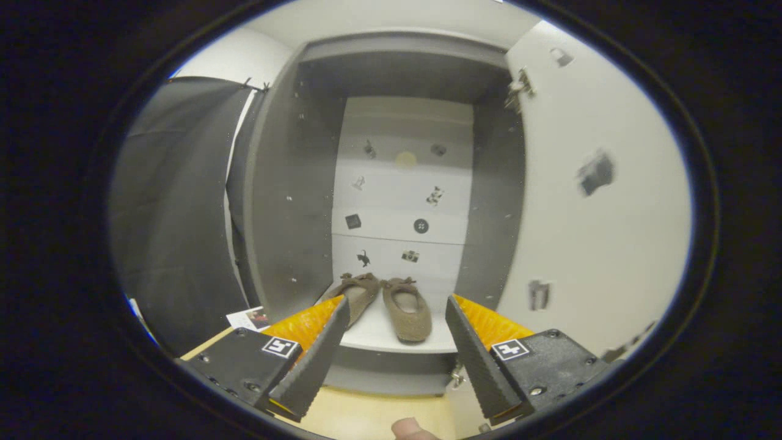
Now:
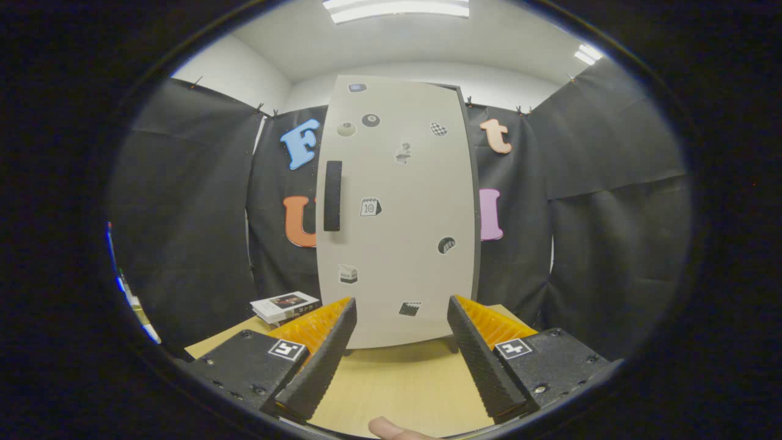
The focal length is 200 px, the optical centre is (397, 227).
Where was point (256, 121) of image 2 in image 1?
[243, 97]
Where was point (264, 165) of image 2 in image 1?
[248, 145]
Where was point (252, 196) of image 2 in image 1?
[234, 182]
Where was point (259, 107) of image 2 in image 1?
[246, 82]
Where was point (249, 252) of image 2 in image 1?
[232, 245]
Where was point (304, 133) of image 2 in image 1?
hidden
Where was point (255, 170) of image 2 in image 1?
[238, 150]
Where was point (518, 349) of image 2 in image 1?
on the gripper
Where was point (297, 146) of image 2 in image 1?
hidden
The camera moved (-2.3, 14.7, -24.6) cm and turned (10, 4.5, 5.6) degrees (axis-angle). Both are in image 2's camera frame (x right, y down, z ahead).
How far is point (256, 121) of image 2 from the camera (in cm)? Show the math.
Same point in image 1: (243, 97)
Lens distortion: too large to triangulate
Estimated depth ≈ 86.6 cm
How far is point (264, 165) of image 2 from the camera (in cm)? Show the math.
Same point in image 1: (248, 145)
Lens distortion: too large to triangulate
Estimated depth ≈ 90.3 cm
